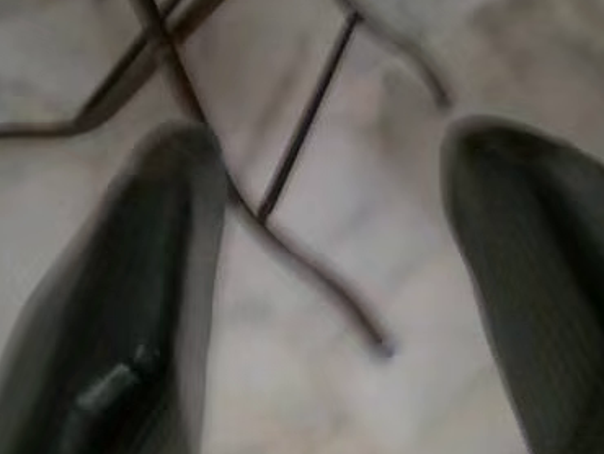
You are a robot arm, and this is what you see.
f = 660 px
Prompt: Distance of point column 337, row 206 from the lens?
Response: Roughly 93.5 centimeters from the viewpoint.

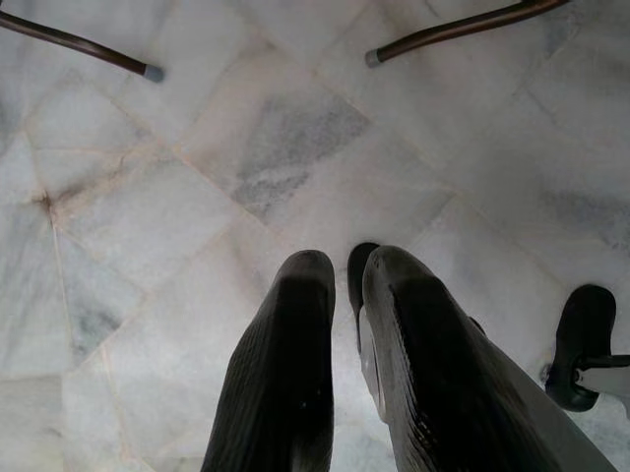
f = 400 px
Prompt: Distance of point column 31, row 302 from the lens?
Response: Roughly 72.7 centimeters from the viewpoint.

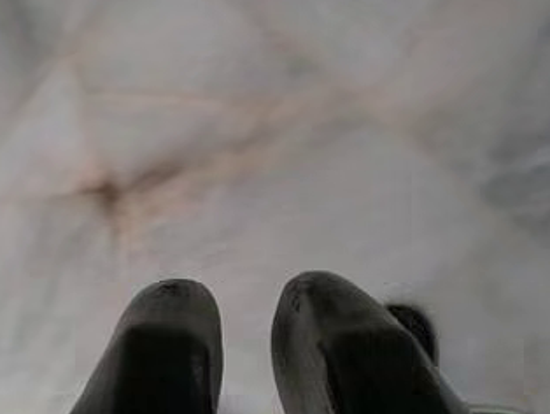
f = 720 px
Prompt: Distance of point column 13, row 39 from the lens?
Response: Roughly 72.9 centimeters from the viewpoint.

